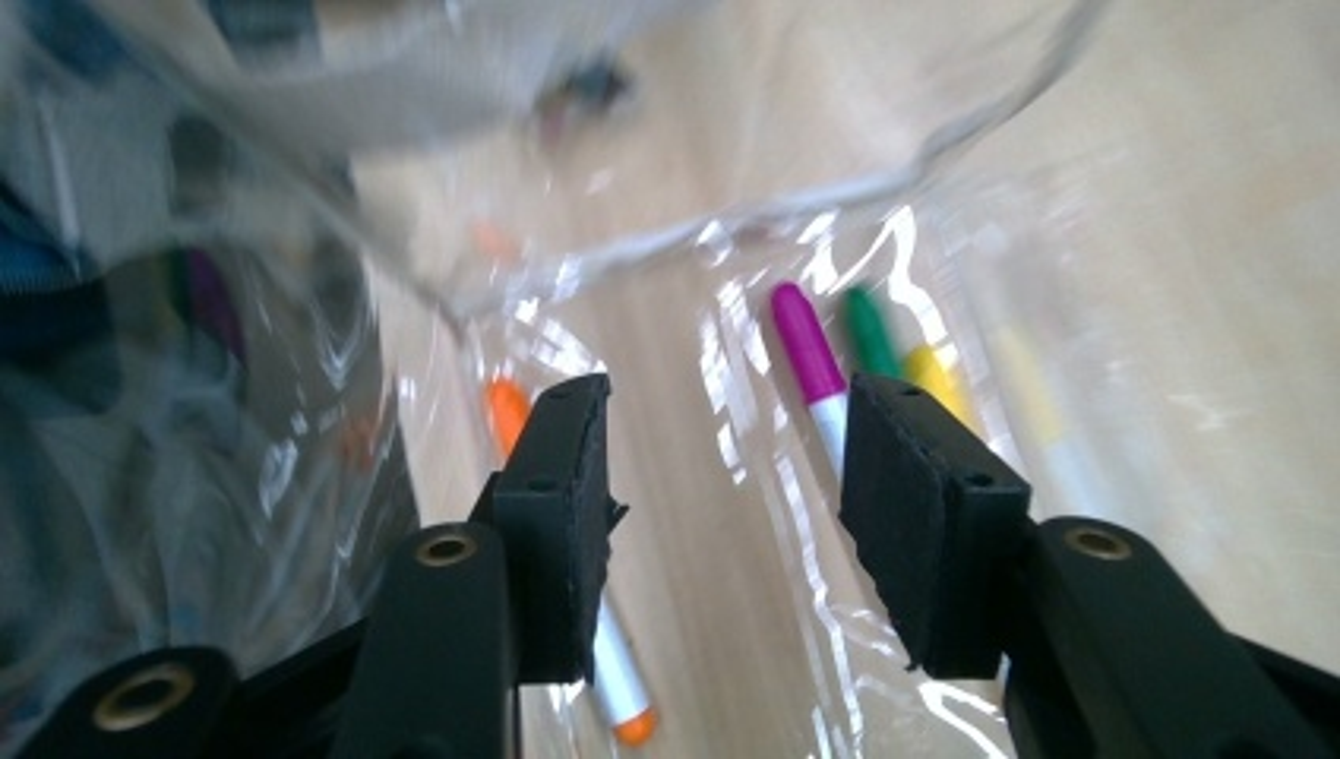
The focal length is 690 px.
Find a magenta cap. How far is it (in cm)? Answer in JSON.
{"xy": [820, 381], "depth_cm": 25.2}
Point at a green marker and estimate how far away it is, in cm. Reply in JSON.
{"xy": [877, 355], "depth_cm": 25.0}
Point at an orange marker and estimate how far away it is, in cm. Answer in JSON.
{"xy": [621, 691], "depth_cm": 22.7}
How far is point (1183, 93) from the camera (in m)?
0.29
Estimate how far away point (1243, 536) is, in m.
0.26
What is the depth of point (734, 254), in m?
0.27
